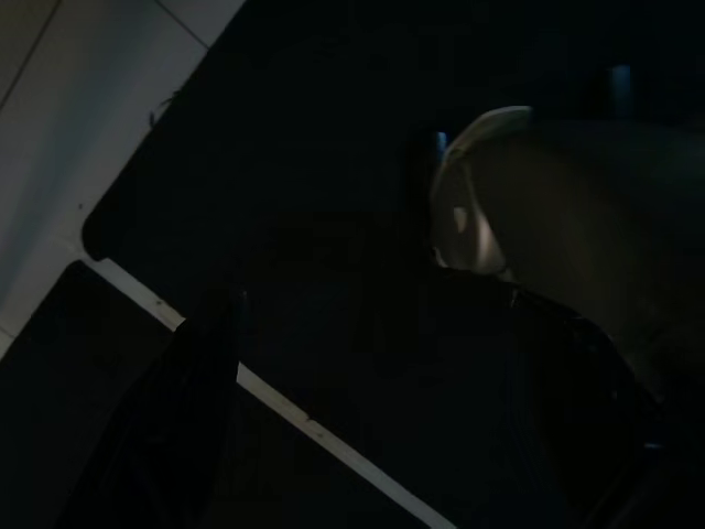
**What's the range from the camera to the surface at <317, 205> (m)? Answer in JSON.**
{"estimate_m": 0.589}

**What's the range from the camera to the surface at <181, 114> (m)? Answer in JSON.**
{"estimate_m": 0.571}

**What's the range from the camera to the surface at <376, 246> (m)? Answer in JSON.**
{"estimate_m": 0.597}

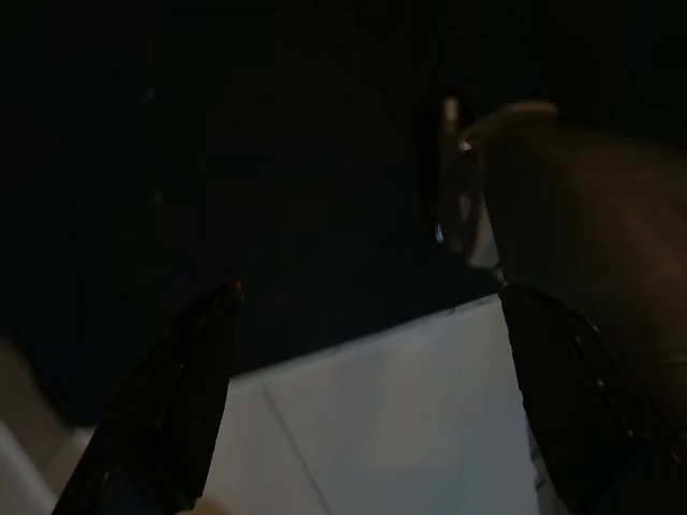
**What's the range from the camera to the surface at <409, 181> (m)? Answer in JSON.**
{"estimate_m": 0.566}

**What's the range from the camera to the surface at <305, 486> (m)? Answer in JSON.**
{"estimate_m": 0.807}

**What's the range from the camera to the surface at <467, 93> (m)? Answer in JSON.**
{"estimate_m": 0.528}

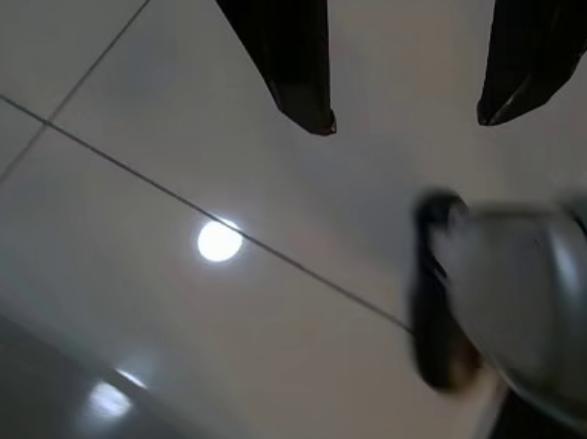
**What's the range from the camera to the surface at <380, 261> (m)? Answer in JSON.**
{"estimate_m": 0.620}

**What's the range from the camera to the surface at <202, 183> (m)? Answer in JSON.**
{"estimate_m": 0.679}

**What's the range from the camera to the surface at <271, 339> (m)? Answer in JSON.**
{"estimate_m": 0.607}

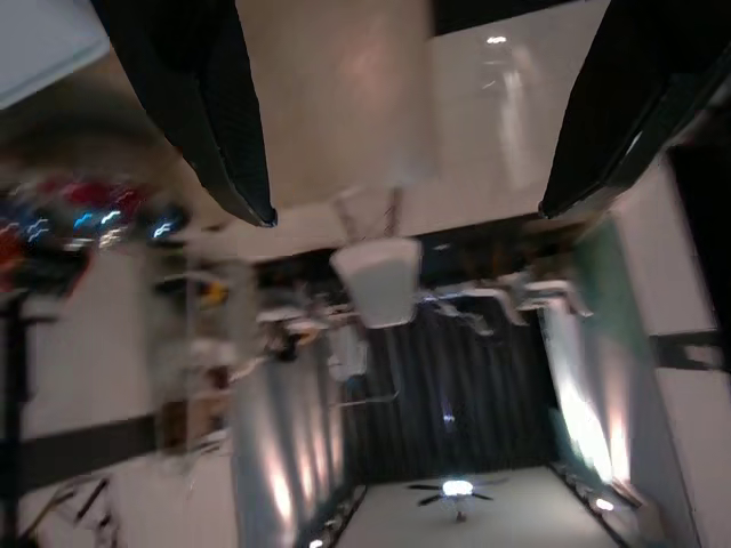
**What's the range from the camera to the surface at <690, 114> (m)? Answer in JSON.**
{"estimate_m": 0.072}

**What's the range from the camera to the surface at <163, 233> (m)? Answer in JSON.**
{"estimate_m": 0.502}

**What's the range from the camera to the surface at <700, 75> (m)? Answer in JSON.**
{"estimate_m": 0.066}

